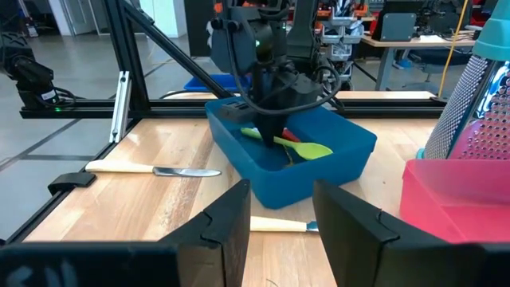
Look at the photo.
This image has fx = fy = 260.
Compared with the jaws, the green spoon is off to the right.
